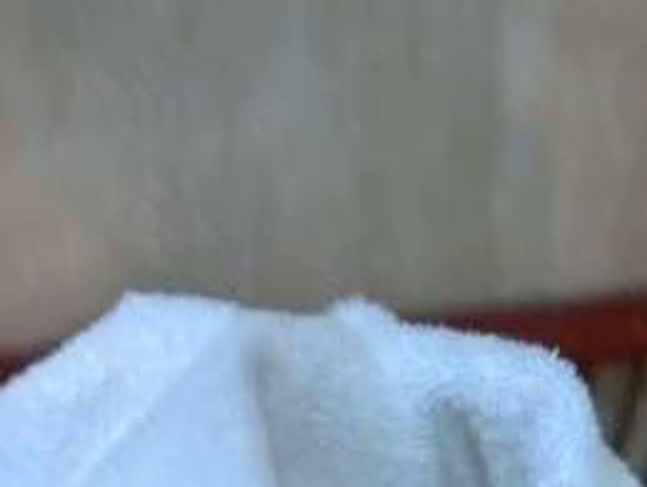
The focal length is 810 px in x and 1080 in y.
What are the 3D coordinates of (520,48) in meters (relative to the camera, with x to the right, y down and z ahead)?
(0.045, -0.034, 0.208)

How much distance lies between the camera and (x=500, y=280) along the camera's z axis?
0.24m

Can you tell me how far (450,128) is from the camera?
0.21 meters

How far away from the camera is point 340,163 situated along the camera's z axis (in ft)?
0.69

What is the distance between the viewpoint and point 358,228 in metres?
0.22

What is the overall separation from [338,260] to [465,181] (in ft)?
0.12

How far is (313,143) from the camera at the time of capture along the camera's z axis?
20.8cm

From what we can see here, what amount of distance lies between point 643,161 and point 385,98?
2.73 inches

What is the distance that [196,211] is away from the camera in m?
0.21

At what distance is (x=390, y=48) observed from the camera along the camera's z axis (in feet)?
0.66

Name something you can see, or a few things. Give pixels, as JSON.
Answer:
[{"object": "towel", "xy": [233, 450]}]

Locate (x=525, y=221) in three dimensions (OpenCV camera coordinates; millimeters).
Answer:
(52, -4, 230)

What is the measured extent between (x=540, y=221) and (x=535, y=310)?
2.2 centimetres

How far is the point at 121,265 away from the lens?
0.22m

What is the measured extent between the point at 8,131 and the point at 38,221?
22 millimetres
